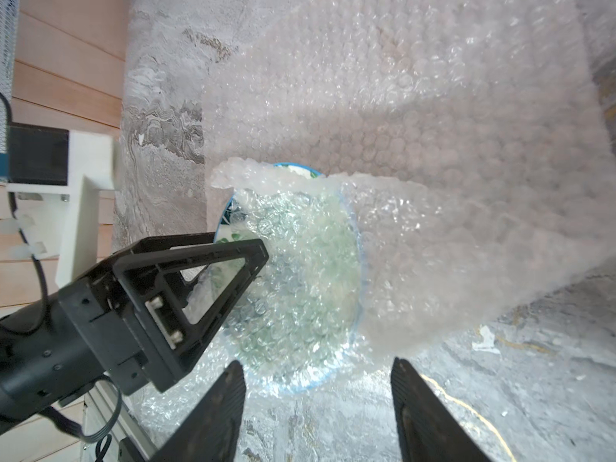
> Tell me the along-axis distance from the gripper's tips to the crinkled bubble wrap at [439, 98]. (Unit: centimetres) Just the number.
11.2
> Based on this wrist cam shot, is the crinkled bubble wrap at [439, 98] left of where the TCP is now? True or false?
false
